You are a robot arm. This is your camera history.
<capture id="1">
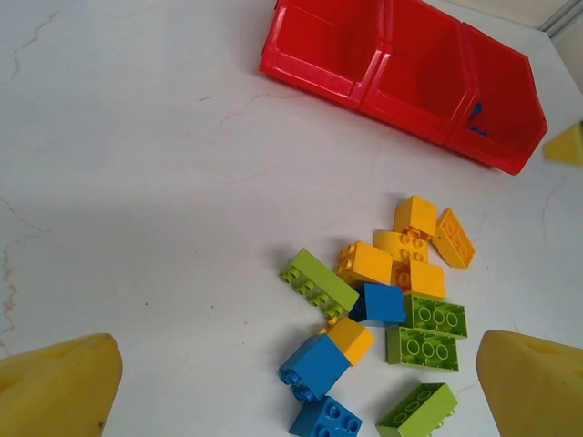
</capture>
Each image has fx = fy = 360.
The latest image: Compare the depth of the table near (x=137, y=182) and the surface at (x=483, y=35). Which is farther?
surface at (x=483, y=35)

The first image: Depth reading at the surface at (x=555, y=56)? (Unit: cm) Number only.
75.0

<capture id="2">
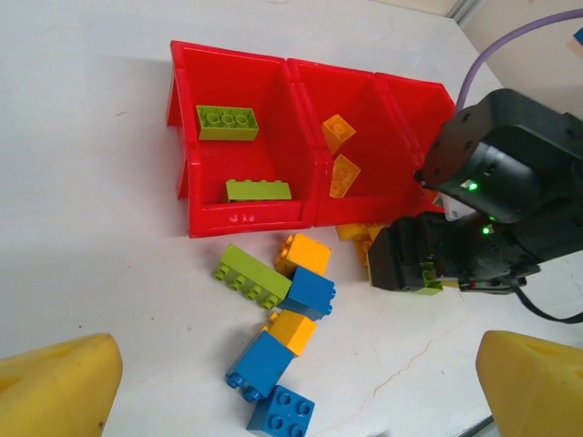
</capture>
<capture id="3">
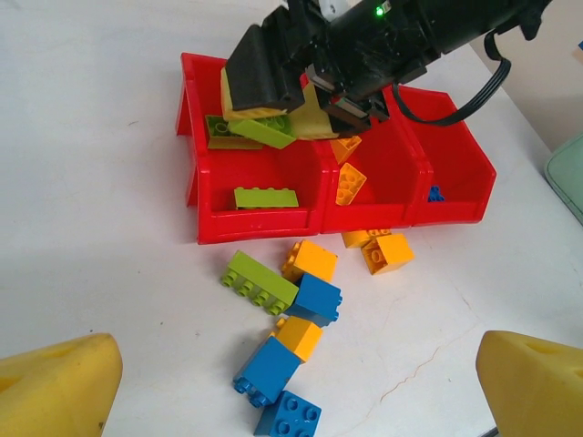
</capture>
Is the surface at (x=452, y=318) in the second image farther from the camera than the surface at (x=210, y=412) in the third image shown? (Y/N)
Y

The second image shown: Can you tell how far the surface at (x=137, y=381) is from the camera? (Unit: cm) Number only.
25.8

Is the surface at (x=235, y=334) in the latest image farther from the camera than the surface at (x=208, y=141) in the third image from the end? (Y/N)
N

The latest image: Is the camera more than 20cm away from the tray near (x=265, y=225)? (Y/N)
Y

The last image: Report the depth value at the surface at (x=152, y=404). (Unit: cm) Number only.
25.7

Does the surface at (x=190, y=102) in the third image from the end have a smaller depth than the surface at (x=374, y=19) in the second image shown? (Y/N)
Y

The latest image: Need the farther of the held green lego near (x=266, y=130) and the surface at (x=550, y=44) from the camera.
surface at (x=550, y=44)

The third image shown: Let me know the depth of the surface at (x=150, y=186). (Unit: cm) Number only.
34.3

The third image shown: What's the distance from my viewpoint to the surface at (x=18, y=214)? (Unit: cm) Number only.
28.8

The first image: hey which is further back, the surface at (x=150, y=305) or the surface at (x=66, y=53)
surface at (x=66, y=53)

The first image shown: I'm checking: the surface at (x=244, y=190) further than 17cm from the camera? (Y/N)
Y

